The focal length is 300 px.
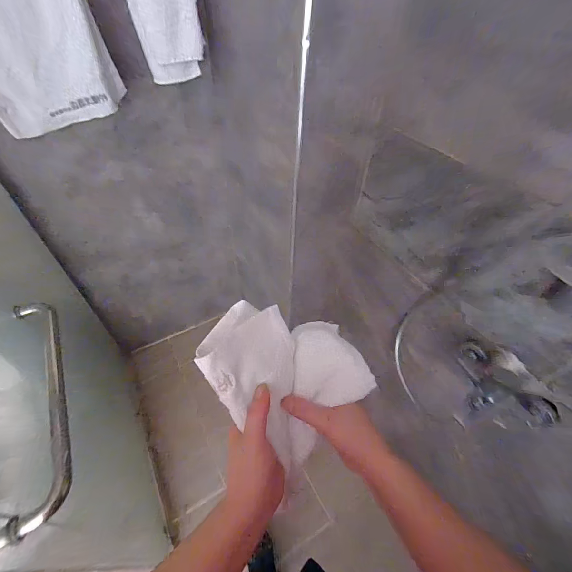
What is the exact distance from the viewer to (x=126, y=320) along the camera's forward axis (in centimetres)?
142.1

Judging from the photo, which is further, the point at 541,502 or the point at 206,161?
the point at 206,161

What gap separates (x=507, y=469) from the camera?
0.717 m

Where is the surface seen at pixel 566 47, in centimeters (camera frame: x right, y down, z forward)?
(38.4, -32.6, 40.6)

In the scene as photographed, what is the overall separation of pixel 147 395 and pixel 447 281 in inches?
52.44

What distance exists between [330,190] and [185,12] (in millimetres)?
534

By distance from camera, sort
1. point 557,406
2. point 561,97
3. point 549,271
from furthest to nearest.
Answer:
point 557,406, point 549,271, point 561,97

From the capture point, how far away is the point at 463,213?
0.610m

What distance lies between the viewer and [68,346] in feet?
4.087

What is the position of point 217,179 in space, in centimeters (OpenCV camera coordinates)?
(-26.2, -40.8, 113.9)

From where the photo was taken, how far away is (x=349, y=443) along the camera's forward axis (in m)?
0.331

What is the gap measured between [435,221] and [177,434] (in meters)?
1.323

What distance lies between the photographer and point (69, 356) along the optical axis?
1257mm

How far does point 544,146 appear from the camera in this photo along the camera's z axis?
1.498 feet

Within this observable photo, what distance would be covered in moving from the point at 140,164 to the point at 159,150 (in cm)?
8.9

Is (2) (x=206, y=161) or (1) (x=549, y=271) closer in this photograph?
(1) (x=549, y=271)

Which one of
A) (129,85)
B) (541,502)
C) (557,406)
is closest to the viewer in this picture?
(557,406)

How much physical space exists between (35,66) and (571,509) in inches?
57.10

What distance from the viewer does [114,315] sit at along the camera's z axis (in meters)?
1.378

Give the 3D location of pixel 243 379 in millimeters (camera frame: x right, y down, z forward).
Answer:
(-44, 99, 312)

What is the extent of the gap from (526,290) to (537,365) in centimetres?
15.7

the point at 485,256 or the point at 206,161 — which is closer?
the point at 485,256

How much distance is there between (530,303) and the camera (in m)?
0.543
